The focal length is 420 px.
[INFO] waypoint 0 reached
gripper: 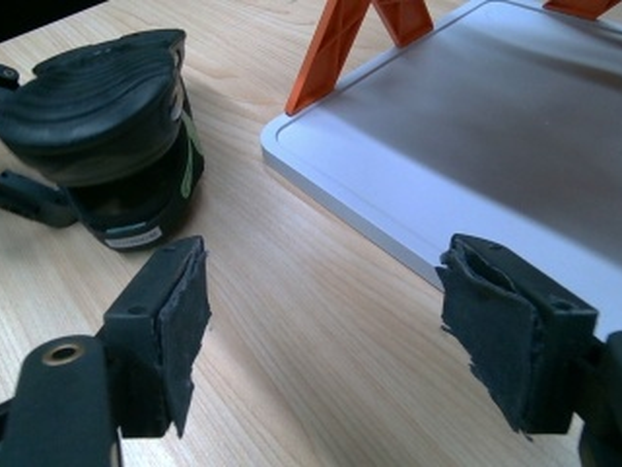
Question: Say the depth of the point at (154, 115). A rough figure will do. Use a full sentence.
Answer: In camera coordinates, the point at (154, 115) has a depth of 18 cm.

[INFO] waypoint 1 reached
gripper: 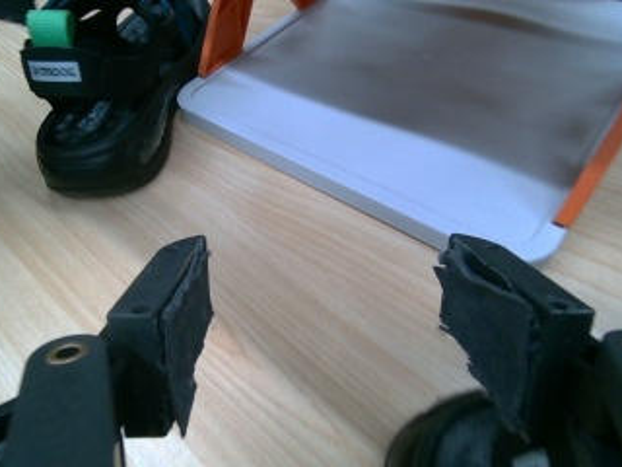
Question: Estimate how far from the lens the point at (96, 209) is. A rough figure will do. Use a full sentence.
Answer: The point at (96, 209) is at a depth of 24 cm.

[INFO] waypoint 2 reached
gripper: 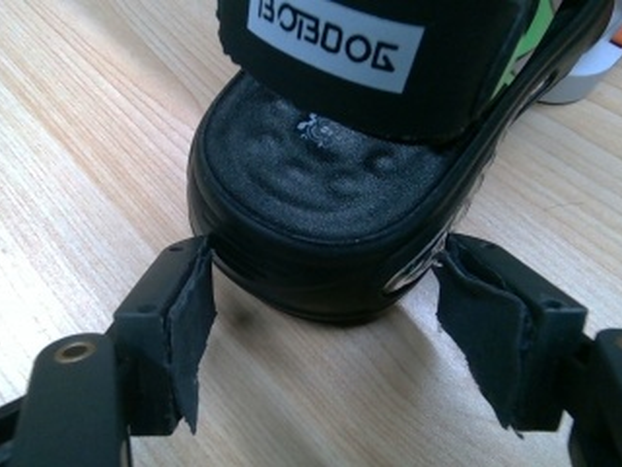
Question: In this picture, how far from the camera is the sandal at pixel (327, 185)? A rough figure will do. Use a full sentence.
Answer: The picture puts the sandal at pixel (327, 185) at a depth of 8 cm.

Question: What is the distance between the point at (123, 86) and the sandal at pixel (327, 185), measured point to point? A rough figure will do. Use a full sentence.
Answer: Measured in 3D, the distance from the point at (123, 86) to the sandal at pixel (327, 185) is 10 cm.

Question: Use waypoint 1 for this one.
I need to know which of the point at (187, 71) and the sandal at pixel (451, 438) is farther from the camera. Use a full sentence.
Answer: Between the point at (187, 71) and the sandal at pixel (451, 438), the object deeper in the scene is the point at (187, 71).

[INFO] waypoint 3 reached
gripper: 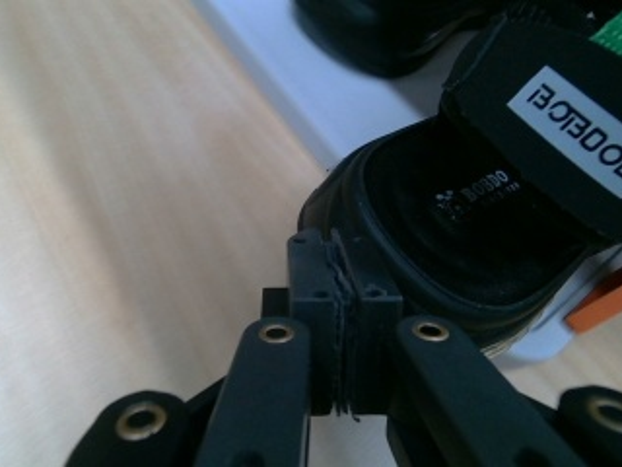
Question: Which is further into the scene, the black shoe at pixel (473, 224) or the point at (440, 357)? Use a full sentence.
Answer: Between the black shoe at pixel (473, 224) and the point at (440, 357), the object deeper in the scene is the black shoe at pixel (473, 224).

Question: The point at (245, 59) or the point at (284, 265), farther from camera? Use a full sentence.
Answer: Of the two, the point at (245, 59) and the point at (284, 265), the farther is the point at (245, 59).

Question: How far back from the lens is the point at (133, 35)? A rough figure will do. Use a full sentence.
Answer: Along the camera's viewing axis, the point at (133, 35) is 18 cm out.

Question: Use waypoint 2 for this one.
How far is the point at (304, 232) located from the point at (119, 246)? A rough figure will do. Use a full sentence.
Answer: The vector from the point at (304, 232) to the point at (119, 246) has a length of 7 cm.

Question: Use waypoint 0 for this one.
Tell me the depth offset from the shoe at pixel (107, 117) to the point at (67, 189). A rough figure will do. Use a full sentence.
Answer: The offset in depth of the point at (67, 189) relative to the shoe at pixel (107, 117) is 3 cm.

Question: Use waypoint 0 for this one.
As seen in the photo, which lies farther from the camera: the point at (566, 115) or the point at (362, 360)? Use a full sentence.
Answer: Given the point at (566, 115) and the point at (362, 360), the farther one from the lens is the point at (566, 115).

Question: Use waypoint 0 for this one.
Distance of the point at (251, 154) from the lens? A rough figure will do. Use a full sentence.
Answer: From the look of it, the point at (251, 154) is 26 cm from the camera.

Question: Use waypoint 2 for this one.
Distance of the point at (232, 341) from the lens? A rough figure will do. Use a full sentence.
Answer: The depth of the point at (232, 341) is 11 cm.

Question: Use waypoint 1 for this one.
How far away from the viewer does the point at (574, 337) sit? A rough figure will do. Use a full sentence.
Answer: The camera is separated from the point at (574, 337) by 7 cm.

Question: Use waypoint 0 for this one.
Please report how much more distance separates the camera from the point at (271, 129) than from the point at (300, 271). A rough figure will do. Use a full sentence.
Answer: The point at (271, 129) is farther from the camera than the point at (300, 271) by 5 cm.

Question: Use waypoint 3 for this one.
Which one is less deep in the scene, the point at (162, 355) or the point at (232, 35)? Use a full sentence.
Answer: Comparing how far the point at (162, 355) and the point at (232, 35) are from the camera, the nearer is the point at (162, 355).

